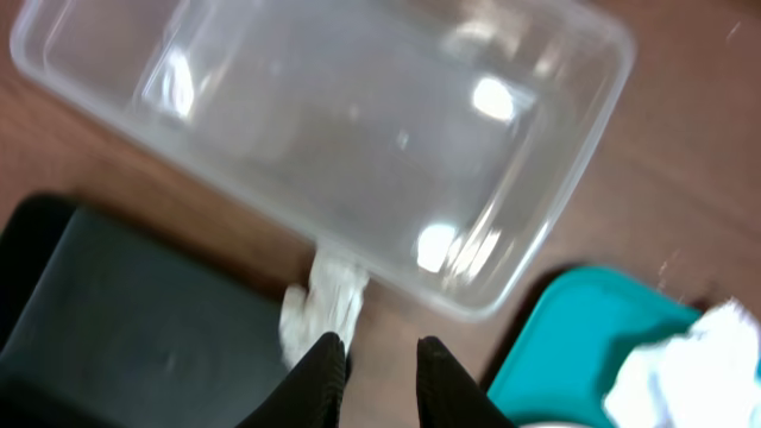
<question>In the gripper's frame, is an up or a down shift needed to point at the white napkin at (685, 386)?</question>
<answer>It's down.</answer>
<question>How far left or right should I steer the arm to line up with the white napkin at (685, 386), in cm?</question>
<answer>About 22.4 cm right.</answer>
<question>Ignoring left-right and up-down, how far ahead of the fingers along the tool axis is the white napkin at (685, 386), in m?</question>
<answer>0.127 m forward.</answer>
